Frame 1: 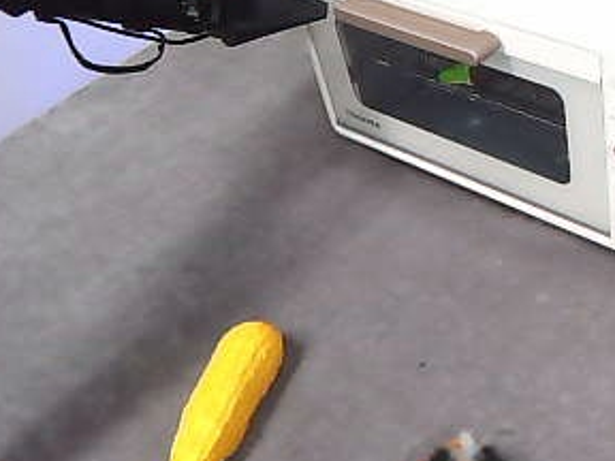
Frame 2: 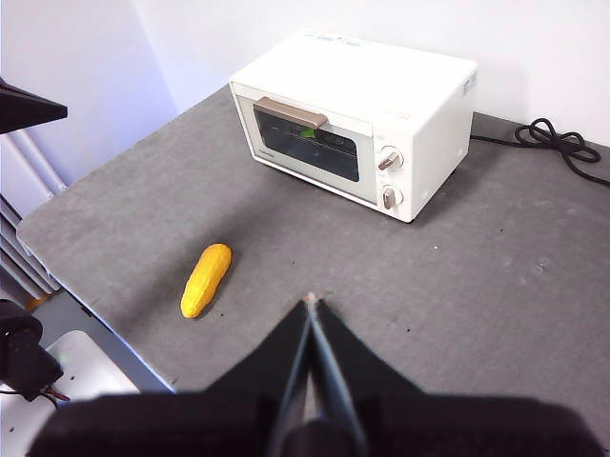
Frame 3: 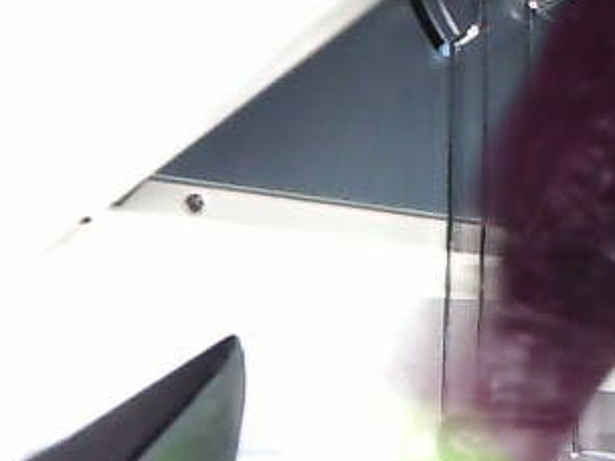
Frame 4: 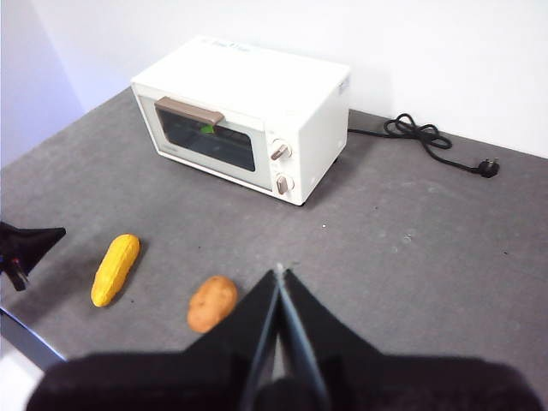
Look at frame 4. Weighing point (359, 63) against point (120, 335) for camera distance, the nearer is point (120, 335).
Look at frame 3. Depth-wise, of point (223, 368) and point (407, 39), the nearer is point (223, 368).
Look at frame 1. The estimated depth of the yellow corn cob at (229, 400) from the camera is 67.4 centimetres.
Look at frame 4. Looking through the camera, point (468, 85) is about 77.6 centimetres away.
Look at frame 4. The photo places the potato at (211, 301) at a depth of 55.9 centimetres.
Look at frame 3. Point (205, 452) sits 11.5 centimetres from the camera.
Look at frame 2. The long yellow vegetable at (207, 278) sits 66.3 centimetres from the camera.
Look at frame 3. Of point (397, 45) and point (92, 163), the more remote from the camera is point (397, 45).
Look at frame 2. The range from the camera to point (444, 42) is 84.1 centimetres.
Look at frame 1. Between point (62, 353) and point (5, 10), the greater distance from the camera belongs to point (62, 353).
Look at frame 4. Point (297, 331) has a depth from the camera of 9.2 centimetres.
